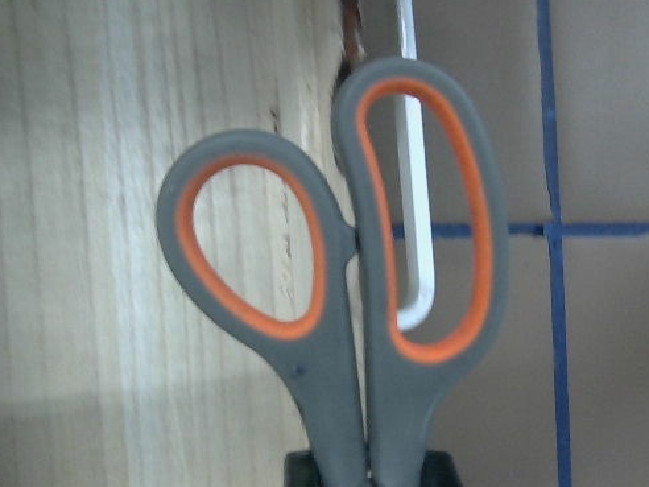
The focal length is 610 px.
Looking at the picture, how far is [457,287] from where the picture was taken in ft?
1.329

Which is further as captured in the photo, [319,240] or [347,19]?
[347,19]

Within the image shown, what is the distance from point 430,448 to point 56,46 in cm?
31.9

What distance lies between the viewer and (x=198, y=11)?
27.3cm

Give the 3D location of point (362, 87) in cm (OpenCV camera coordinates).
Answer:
(0.9, -3.7, 14.5)

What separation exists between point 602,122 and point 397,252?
0.214 metres

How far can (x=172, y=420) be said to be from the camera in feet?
0.854

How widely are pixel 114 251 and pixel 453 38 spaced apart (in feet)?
0.896

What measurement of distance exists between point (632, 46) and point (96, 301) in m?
0.395

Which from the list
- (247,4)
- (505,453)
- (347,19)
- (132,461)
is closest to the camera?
(347,19)

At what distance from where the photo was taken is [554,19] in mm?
425

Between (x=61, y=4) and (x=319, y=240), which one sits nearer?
(x=319, y=240)

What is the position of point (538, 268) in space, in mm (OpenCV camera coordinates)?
(146, 17, 415)

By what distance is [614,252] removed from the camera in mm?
423

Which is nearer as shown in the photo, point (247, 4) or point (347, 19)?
point (347, 19)

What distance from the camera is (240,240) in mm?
273

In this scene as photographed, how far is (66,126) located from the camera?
0.258m

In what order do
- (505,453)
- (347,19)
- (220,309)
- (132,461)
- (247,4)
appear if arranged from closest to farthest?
(220,309) → (347,19) → (132,461) → (247,4) → (505,453)

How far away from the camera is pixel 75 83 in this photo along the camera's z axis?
26.0 centimetres

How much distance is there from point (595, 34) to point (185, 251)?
391mm

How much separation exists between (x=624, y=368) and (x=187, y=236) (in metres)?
0.379

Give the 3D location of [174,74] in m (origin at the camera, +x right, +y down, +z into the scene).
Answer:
(-0.065, -0.073, 0.269)

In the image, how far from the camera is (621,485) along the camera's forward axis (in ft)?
1.369
